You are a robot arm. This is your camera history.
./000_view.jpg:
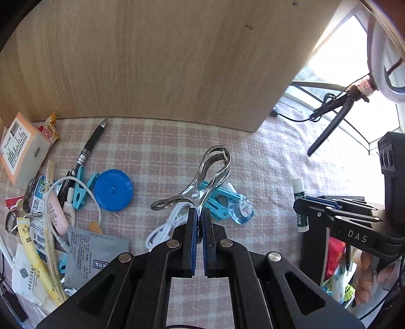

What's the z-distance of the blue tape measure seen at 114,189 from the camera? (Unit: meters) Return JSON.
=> {"answer_m": 0.138}
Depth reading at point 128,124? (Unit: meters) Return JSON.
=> {"answer_m": 0.175}
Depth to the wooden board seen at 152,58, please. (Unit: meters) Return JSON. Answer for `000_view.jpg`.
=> {"answer_m": 0.130}
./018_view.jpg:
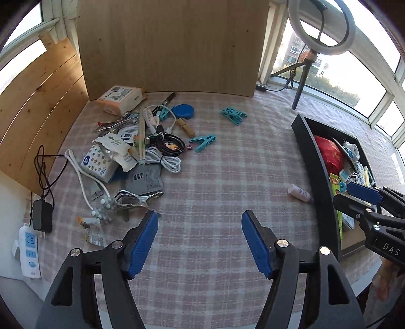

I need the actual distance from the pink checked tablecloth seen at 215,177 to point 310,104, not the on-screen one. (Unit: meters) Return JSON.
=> {"answer_m": 0.522}
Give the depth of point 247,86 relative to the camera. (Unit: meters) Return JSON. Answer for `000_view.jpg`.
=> {"answer_m": 0.171}
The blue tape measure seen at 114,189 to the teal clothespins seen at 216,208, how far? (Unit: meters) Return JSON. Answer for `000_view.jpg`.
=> {"answer_m": 0.109}
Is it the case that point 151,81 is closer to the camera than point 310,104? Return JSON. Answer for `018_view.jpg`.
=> {"answer": true}
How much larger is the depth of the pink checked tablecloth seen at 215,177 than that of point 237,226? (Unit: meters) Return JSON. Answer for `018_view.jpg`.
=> {"answer_m": 0.040}
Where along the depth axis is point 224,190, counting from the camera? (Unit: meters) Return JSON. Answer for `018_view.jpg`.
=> {"answer_m": 0.263}
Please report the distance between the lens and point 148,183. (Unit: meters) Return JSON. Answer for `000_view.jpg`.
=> {"answer_m": 0.163}
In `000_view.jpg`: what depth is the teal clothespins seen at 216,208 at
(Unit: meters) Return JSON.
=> {"answer_m": 0.166}
